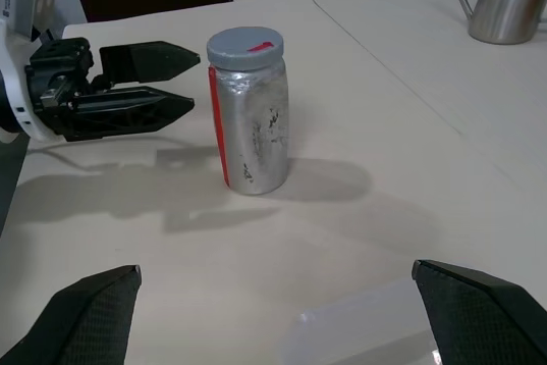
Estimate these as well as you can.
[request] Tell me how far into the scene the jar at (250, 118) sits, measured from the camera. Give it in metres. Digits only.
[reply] 0.286
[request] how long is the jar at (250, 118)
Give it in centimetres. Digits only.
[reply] 12.4
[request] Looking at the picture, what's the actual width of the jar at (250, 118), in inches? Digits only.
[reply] 2.2
